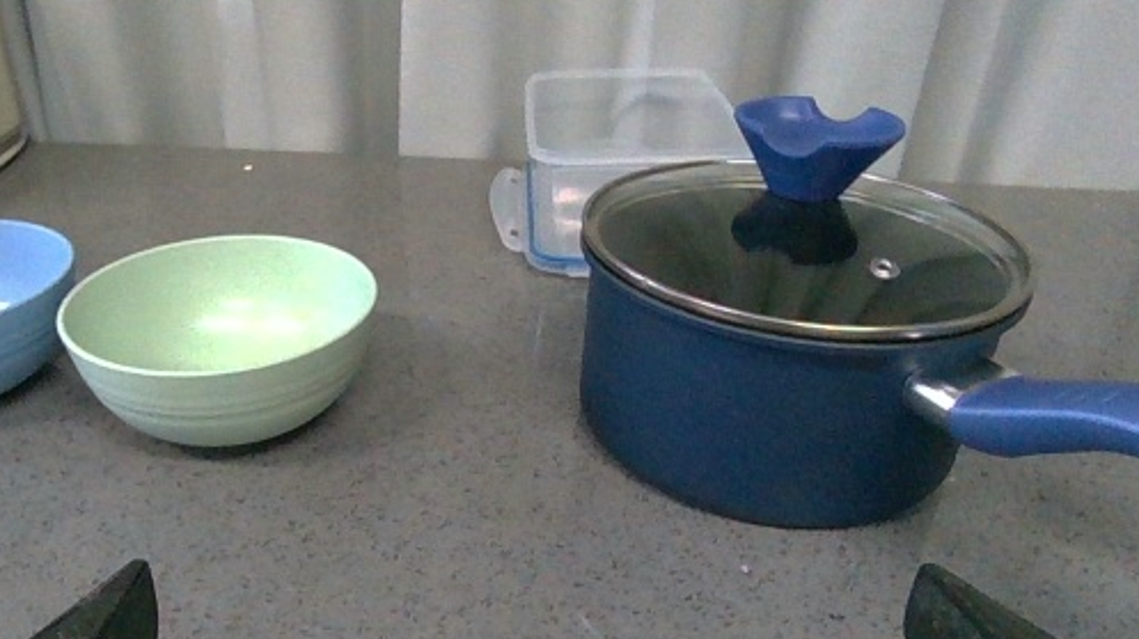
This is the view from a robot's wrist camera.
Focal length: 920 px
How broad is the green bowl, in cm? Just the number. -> 12.4
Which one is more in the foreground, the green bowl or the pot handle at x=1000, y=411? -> pot handle
